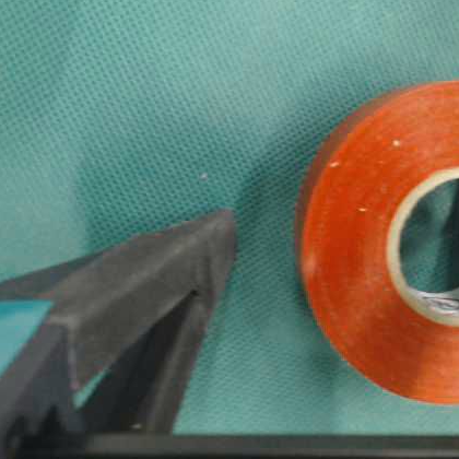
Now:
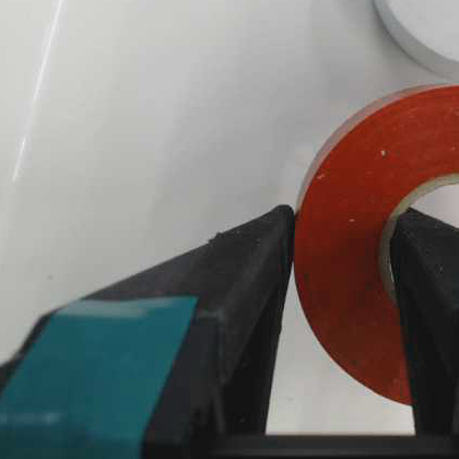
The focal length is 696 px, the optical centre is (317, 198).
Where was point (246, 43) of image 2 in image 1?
out of view
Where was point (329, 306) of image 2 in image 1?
moved
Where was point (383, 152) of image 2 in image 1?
moved
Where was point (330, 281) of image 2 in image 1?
moved
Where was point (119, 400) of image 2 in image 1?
on the gripper
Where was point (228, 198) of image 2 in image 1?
out of view
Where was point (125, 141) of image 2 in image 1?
out of view
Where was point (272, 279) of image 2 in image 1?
on the gripper
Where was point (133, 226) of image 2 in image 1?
out of view
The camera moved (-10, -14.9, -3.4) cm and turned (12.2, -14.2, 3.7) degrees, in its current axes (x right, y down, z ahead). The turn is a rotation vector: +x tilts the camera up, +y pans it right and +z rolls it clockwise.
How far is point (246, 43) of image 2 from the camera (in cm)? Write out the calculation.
Match in image 1: out of view, so can't triangulate
Estimated depth ≈ 21.4 cm
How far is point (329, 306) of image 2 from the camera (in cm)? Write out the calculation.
Match in image 1: it moved, so can't triangulate
Estimated depth ≈ 13.4 cm
